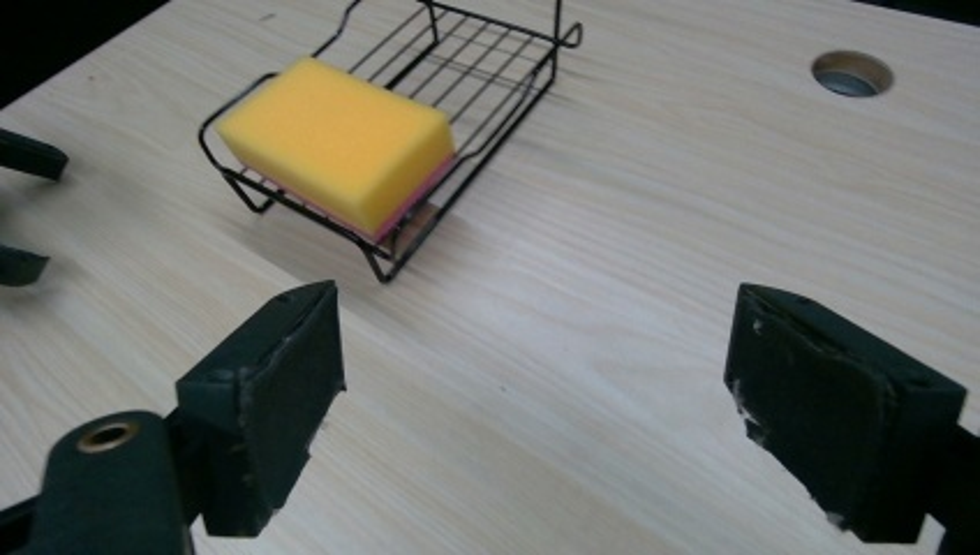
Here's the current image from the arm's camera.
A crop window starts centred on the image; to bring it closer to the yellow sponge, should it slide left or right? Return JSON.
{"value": "left"}
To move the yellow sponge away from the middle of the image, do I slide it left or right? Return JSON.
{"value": "left"}
